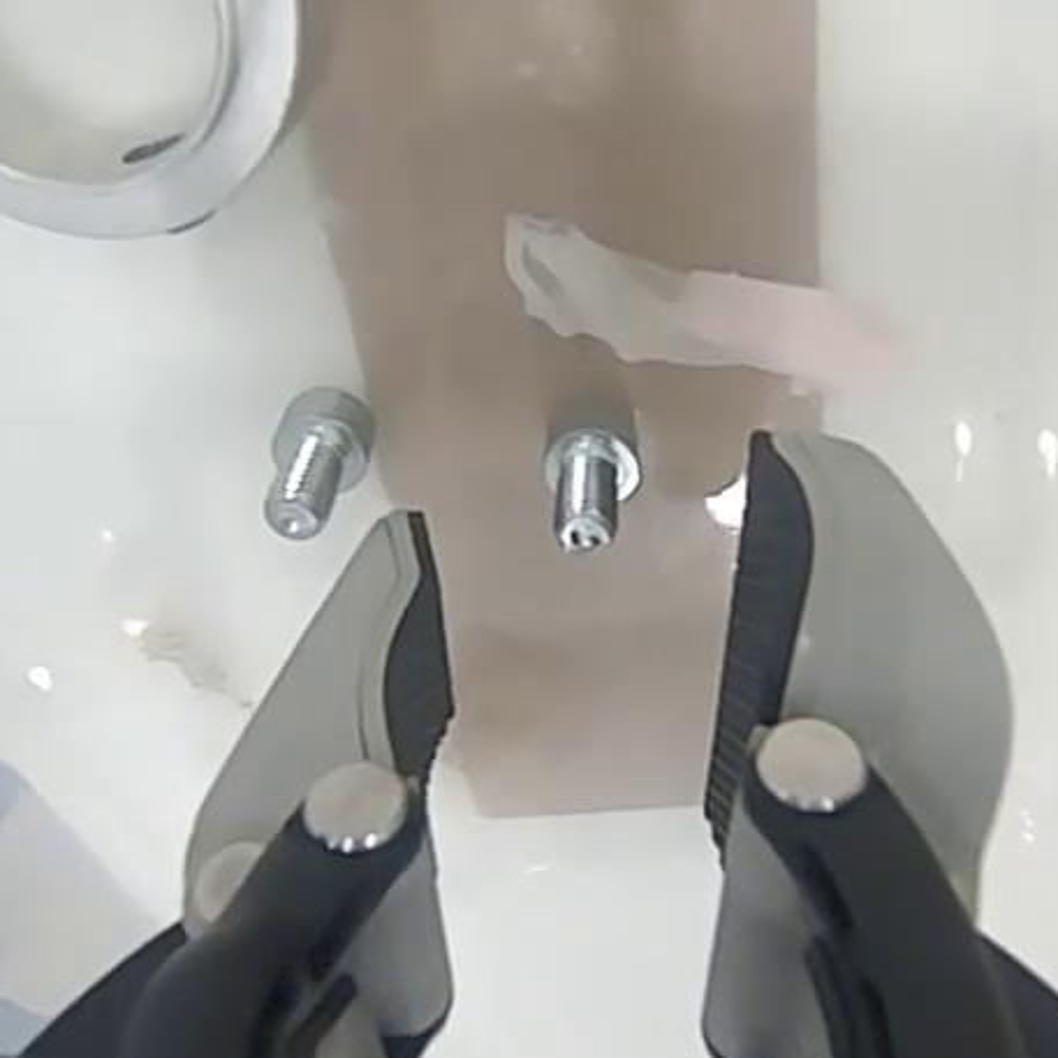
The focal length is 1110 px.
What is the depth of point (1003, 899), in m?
0.21
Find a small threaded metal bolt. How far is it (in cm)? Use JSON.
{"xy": [327, 434], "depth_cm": 14.1}
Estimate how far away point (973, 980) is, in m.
0.07
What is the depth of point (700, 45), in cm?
11.9
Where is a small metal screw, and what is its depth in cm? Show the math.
Position in the image: (596, 468)
Opposite edges: (592, 427), (592, 549)
Size in pixels = 549 - 427 = 122 px
Physical size ~ 1.6 cm
Depth = focal length * physical size / size in pixels = 1110 * 1.6 / 122 = 14.6 cm
